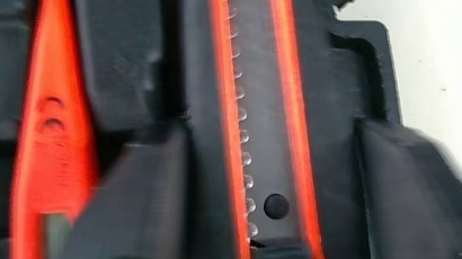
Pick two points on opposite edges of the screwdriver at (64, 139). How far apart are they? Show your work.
Real size ≈ 1.5 cm
Opposite edges: (20, 134), (94, 143)
Size in the image = sqrt((94 - 20)^2 + (143 - 134)^2) = 75 px
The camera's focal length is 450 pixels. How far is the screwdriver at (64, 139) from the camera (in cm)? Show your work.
Distance = focal length * real size / size in the image = 450 * 1.5 / 75 = 9.0 cm
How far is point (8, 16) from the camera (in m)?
0.10
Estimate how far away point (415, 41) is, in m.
0.14
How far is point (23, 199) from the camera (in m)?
0.09
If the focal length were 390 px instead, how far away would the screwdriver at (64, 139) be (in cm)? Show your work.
Distance = focal length * real size / size in the image = 390 * 1.5 / 75 = 7.8 cm
